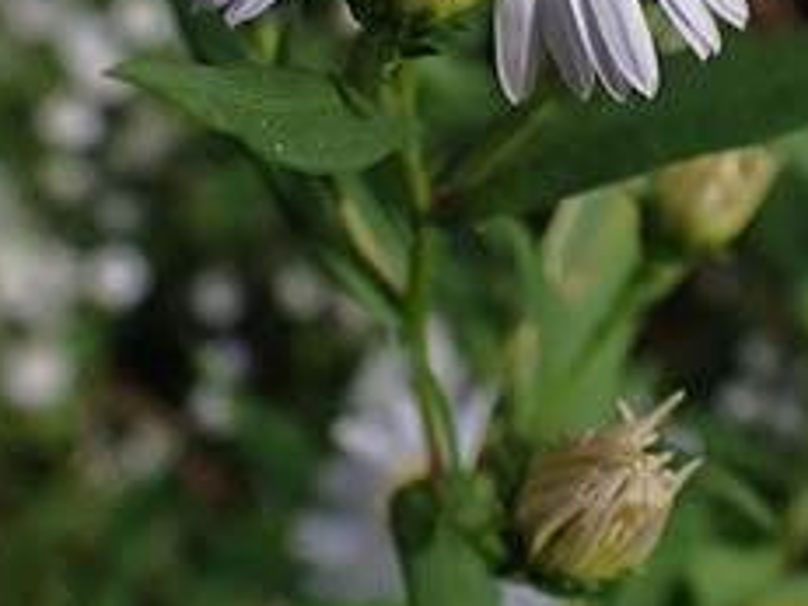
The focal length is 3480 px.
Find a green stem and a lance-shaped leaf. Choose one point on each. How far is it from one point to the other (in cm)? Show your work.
Green stem: pixel (421, 288), depth ≈ 10.9 cm
Lance-shaped leaf: pixel (274, 113), depth ≈ 9.8 cm
Offset across the image ≈ 0.7 cm
Depth offset = 10.9 - 9.8 = 1.1 cm
Straight-line distance = sqrt(offset across the image^2 + depth offset^2) = sqrt(0.7^2 + 1.1^2) = 1.3 cm
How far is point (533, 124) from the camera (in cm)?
10.8
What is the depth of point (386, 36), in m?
0.101
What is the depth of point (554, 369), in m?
0.124
